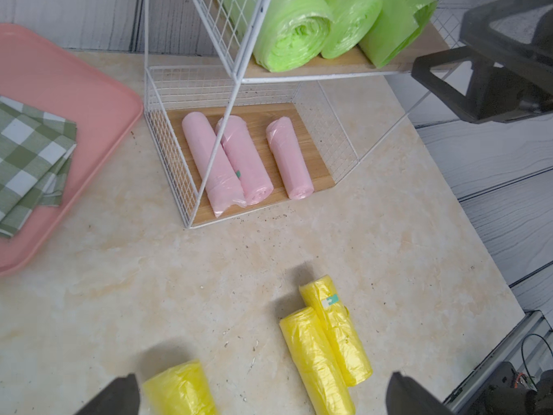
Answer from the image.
Q1. If the hand keeps moving straight where it points, how far until the fingertips are level with the lone yellow roll?
[A] 2.1 inches
[B] 0.5 inches
[C] 1.1 inches
[D] 4.2 inches
A1. [D]

Q2. To aim at the lone yellow roll, where should the TCP go, across and up or down?
[A] 2.6 inches to the right, 7.2 inches up
[B] 2.6 inches to the right, 7.2 inches down
[C] 2.6 inches to the left, 7.2 inches up
[D] 2.6 inches to the left, 7.2 inches down
A2. [D]

